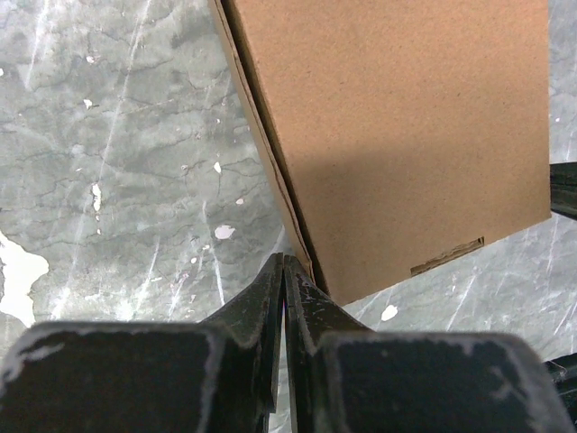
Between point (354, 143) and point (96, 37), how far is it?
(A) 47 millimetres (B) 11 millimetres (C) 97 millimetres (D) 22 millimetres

(C) 97 millimetres

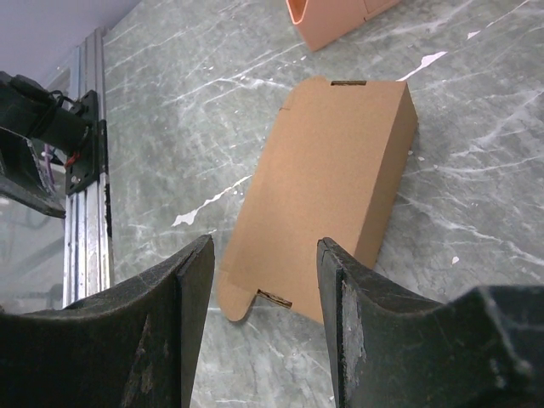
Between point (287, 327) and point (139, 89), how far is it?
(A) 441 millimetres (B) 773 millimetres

(A) 441 millimetres

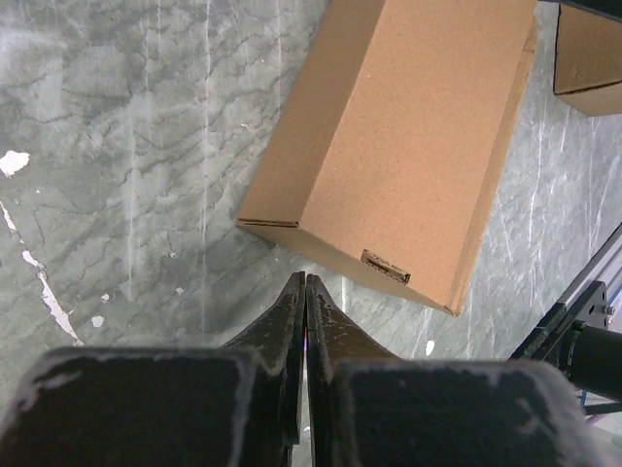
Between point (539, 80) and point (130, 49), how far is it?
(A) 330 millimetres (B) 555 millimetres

(A) 330 millimetres

